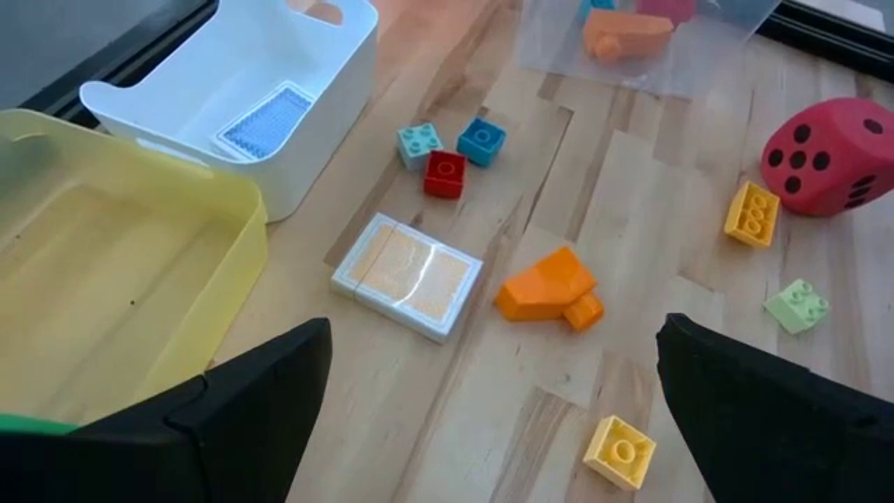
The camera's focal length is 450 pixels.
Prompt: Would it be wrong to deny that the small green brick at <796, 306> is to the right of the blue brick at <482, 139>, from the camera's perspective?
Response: yes

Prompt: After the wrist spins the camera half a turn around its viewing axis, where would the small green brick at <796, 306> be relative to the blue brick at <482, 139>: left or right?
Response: left

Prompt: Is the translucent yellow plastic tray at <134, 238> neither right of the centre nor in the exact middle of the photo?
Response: yes

